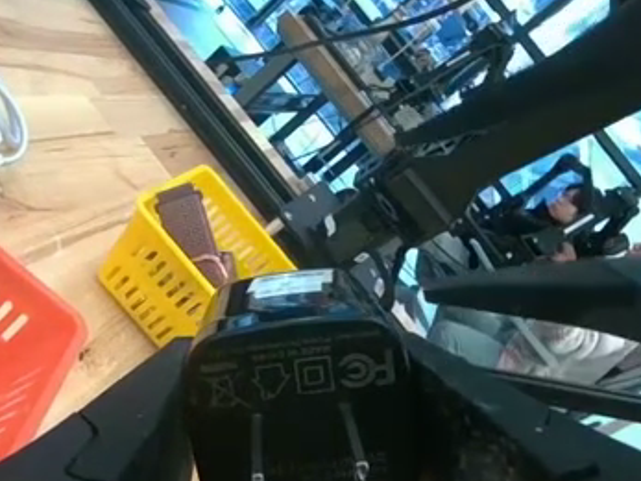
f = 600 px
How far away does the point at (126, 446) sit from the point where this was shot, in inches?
Approximately 2.4 inches.
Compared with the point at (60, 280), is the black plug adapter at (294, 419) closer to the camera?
Yes.
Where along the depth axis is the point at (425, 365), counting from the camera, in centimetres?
Approximately 9.2 centimetres.
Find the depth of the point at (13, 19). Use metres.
Approximately 0.430 metres.
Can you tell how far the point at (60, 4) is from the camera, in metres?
Approximately 0.513 metres.
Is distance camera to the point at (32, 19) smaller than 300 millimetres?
No.
